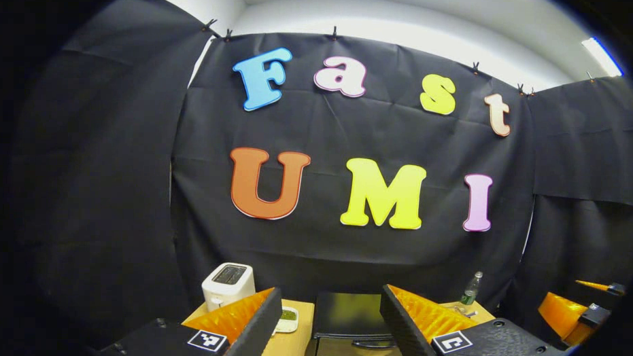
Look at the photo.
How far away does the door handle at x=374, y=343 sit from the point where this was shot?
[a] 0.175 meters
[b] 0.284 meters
[b]
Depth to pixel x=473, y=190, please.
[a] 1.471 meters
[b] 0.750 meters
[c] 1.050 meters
[b]
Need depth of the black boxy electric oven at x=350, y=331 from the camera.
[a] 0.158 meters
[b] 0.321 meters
[b]
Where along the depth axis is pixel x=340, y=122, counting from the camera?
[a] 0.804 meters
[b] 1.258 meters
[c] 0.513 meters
[a]
